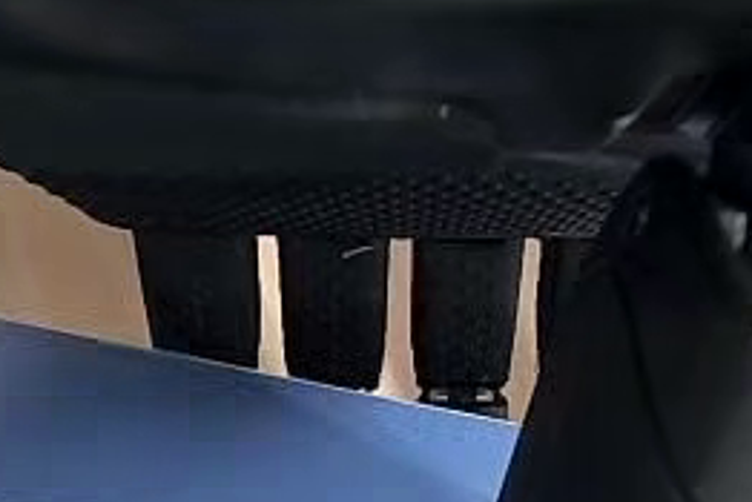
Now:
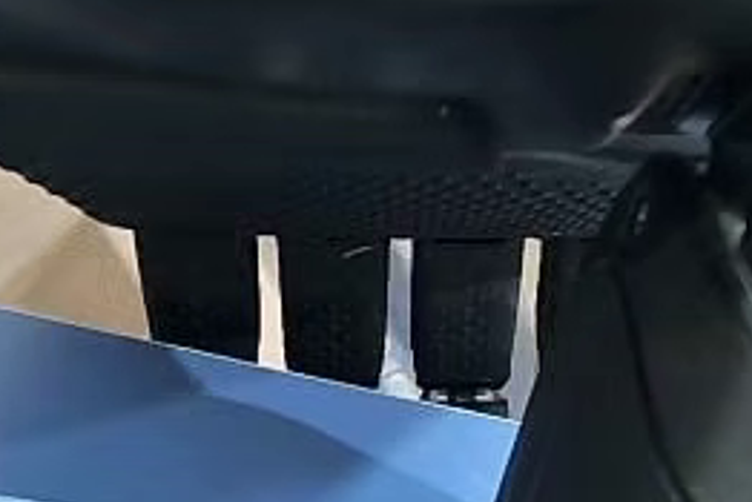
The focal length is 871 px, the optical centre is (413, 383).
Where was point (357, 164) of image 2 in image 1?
on the gripper
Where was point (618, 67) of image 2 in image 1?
on the gripper
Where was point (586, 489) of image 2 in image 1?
on the gripper
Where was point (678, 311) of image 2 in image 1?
on the gripper
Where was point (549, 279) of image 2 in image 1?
on the gripper
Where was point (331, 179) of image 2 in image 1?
on the gripper
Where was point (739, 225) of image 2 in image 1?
on the gripper
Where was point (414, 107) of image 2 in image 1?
on the gripper
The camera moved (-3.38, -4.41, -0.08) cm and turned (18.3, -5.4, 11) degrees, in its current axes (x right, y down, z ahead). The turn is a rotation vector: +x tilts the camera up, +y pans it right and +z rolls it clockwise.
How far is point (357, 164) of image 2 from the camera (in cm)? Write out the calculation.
Same point in image 1: it moves with the camera, so can't triangulate
Estimated depth ≈ 7.0 cm
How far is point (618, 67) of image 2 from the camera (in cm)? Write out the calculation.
Same point in image 1: it moves with the camera, so can't triangulate
Estimated depth ≈ 5.7 cm
